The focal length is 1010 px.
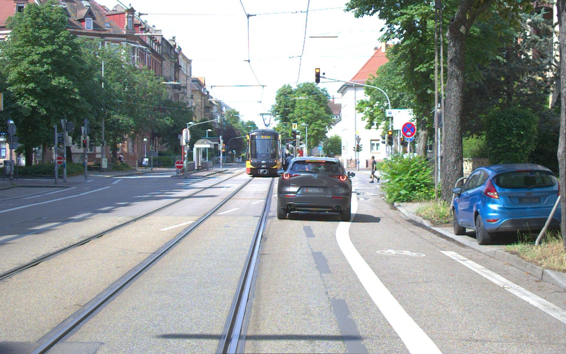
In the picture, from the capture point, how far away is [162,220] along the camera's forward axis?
24045 mm

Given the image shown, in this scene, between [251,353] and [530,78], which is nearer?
[251,353]

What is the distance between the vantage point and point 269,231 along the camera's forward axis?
2101cm

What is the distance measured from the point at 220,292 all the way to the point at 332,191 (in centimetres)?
1230

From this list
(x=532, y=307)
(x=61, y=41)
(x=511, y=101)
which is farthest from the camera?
(x=61, y=41)

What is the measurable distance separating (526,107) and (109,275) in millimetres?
27764

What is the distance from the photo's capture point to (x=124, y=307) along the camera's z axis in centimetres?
1011

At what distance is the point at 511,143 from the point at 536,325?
1102 inches

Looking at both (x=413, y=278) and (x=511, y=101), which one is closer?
(x=413, y=278)

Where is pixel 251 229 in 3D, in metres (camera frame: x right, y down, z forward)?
(-0.62, 1.17, 20.95)

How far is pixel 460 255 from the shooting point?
16770 mm

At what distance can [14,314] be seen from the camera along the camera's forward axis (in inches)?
377

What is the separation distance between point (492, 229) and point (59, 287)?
9.29m

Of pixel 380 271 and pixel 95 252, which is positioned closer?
pixel 380 271

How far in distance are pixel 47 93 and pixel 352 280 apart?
2666 inches

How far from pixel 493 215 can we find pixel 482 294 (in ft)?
21.9

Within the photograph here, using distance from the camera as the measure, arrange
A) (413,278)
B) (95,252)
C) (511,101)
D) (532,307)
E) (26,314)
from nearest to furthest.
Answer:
(26,314)
(532,307)
(413,278)
(95,252)
(511,101)

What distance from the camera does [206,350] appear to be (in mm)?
7917

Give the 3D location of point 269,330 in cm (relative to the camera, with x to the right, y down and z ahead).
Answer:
(-10, 137, 889)

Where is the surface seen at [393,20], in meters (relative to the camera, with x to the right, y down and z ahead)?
(4.38, -5.95, 39.55)

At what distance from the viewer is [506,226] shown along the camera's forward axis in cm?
1809

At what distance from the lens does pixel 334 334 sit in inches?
345

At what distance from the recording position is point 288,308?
10116 millimetres
